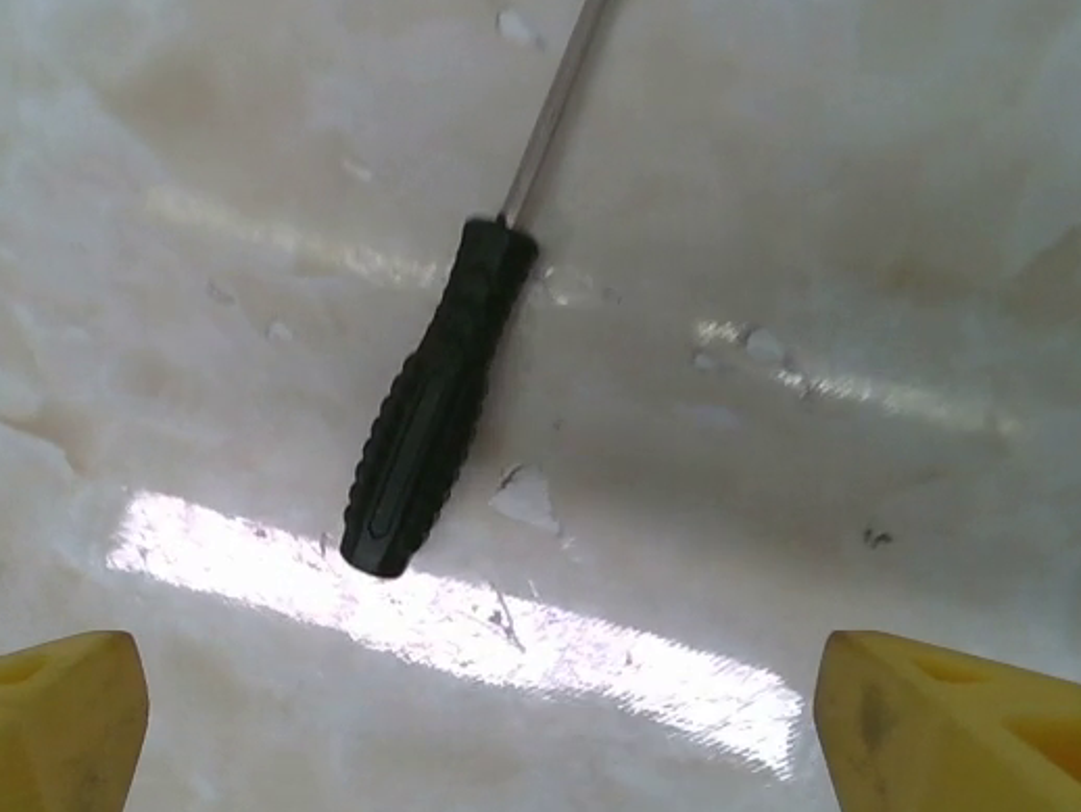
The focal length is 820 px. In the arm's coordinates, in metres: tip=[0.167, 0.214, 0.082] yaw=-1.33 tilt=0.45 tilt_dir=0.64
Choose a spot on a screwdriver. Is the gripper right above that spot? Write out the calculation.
Screwdriver: at (414, 458)
Spot straight below the gripper: (547, 518)
Gap right in the picture ≈ -0.025 m
Gap up in the picture ≈ 0.014 m
Picture right, in the arm's axes = (cos(yaw), sin(yaw)) = (cos(-1.33), sin(-1.33)) = (0.238, -0.971)
Picture up, in the arm's axes = (-sin(yaw), cos(yaw)) = (0.971, 0.238)
Move = gap right × picture right + gap up × picture up = -0.025 × (0.238, -0.971) + 0.014 × (0.971, 0.238) = (0.008, 0.028) m
Target = tip + move = (0.167, 0.214) + (0.008, 0.028) = (0.175, 0.242) m
Length of the move = √(0.008² + 0.028²) = 0.029 m
Lined up (within 0.02 m)? 0.029 ≥ 0.02, so no
